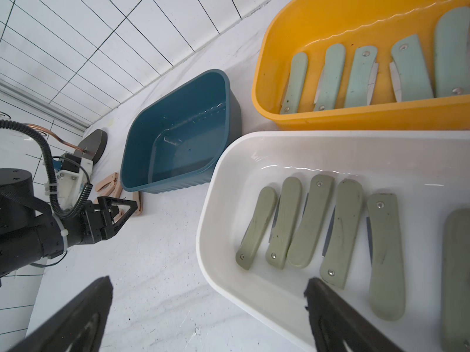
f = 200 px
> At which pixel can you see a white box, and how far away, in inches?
238,145, 9 inches
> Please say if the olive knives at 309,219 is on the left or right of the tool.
right
